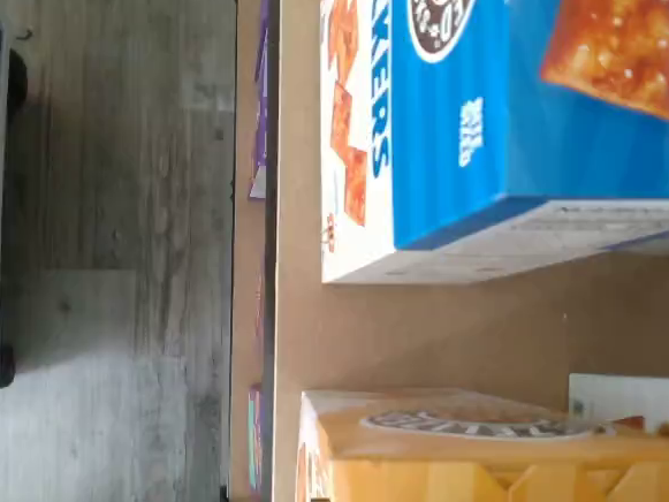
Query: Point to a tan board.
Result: (423, 325)
